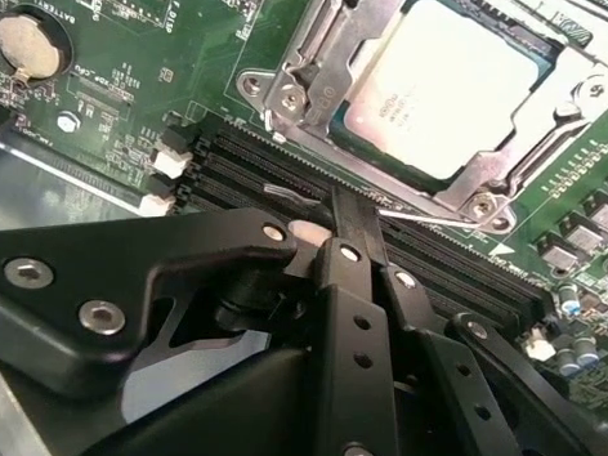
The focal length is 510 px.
Q: Pixel column 542, row 381 is it farther from camera than the motherboard seen at column 130, row 16?
A: nope
Q: If I'm looking through this camera, how far away is the cpu seen at column 455, row 83?
A: 14.0 cm
Q: From the camera, how far is pixel column 215, row 123?
A: 16.7 cm
Q: Find the difference in distance from the camera, pixel column 558, row 75 versus pixel column 295, row 275.
A: 2.0 cm
